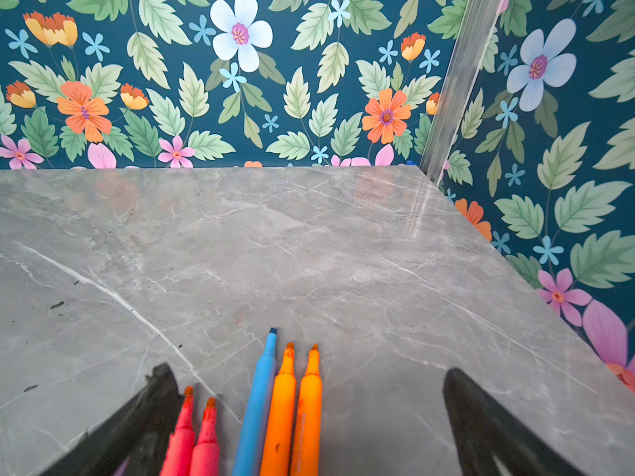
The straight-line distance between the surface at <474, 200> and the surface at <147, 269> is 471 millimetres.
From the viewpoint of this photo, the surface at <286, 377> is 182 millimetres away.
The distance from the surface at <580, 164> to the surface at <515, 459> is 351 millimetres.
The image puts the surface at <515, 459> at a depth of 64 millimetres.
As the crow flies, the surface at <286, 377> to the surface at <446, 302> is 167 millimetres.
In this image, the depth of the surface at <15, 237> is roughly 287 millimetres.
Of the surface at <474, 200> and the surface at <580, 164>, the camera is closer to the surface at <580, 164>.
